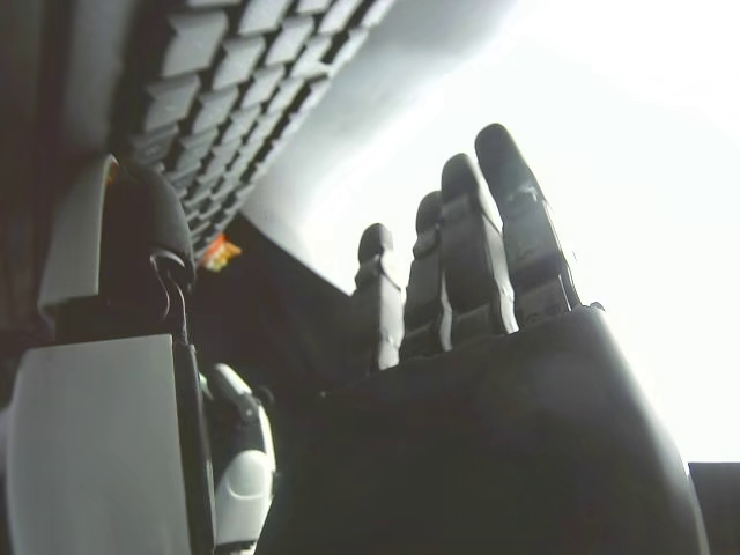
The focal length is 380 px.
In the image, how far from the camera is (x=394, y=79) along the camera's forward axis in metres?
0.353

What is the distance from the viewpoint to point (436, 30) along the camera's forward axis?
31.9 cm

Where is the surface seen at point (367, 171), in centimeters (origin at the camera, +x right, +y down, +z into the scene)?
(-3.4, -14.6, 44.8)

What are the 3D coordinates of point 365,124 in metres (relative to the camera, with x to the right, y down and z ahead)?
(-0.031, -0.176, 0.391)

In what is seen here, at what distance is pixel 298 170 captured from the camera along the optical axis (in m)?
0.435

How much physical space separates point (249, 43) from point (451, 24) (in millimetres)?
284

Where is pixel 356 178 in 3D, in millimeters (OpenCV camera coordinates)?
(-47, -139, 455)

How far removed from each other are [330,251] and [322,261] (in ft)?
0.076

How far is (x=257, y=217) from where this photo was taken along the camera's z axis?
19.80 inches

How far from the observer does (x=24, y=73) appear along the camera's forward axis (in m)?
0.065

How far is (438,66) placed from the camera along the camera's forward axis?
1.158ft

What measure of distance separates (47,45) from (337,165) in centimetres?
38.3

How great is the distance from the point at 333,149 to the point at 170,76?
0.344 meters

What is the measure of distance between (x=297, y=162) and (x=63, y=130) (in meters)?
0.364

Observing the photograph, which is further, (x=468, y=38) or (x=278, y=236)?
(x=278, y=236)

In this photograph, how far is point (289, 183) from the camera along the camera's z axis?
0.449m

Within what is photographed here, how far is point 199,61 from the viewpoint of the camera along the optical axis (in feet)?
0.294

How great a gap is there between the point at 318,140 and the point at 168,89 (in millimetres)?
333

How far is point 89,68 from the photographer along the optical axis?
0.233 ft
